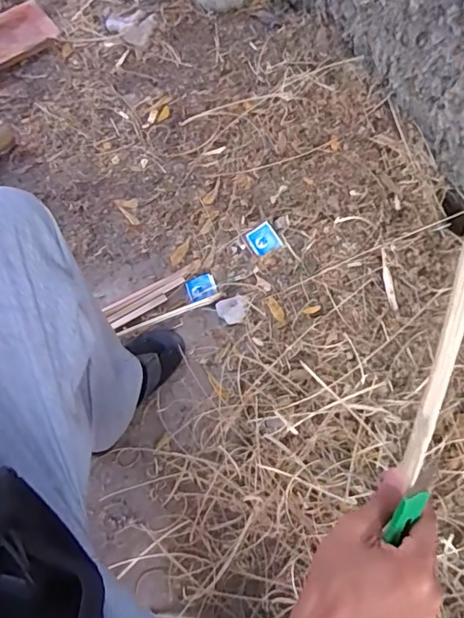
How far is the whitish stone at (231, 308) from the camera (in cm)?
96.9
